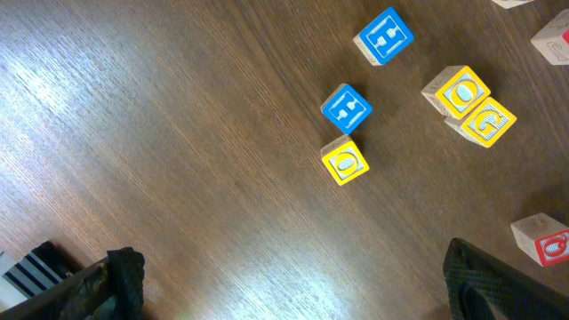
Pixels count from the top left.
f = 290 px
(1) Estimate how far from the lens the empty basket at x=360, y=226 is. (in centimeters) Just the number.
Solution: can't see any empty basket
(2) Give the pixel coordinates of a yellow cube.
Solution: x=346, y=162
